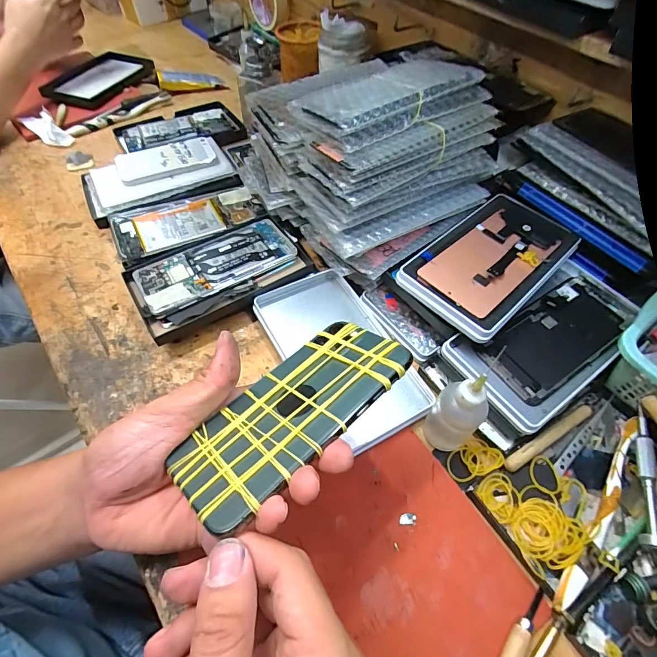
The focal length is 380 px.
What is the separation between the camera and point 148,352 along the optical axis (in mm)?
377

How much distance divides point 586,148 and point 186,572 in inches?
17.26

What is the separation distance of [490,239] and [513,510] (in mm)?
245

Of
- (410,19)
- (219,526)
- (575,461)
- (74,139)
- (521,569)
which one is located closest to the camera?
(219,526)

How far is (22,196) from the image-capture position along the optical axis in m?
0.495

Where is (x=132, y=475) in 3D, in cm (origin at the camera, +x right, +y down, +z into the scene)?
(-10.3, 7.7, 20.1)

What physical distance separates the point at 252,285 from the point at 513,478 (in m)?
0.292

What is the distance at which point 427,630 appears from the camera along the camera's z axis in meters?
0.255

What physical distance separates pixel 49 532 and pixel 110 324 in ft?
0.725

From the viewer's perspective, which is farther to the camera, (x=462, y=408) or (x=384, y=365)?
(x=462, y=408)

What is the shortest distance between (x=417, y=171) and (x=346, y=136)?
0.079 metres

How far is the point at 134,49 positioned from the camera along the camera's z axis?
767mm

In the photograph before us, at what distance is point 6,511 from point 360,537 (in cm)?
22.9

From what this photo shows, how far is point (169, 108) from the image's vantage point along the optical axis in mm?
643

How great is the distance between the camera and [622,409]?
34.4cm

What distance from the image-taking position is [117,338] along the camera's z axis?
38.4cm

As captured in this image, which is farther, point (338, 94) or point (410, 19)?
point (410, 19)

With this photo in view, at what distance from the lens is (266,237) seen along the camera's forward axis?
427 millimetres

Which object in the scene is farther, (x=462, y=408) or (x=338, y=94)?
(x=338, y=94)

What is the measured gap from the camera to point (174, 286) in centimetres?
38.2

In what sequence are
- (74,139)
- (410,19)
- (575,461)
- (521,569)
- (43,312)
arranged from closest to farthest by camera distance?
(521,569) → (575,461) → (43,312) → (410,19) → (74,139)

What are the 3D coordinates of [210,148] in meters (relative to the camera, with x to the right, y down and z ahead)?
(-0.160, -0.243, 0.518)

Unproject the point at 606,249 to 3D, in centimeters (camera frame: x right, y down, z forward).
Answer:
(26.4, -7.5, 36.3)
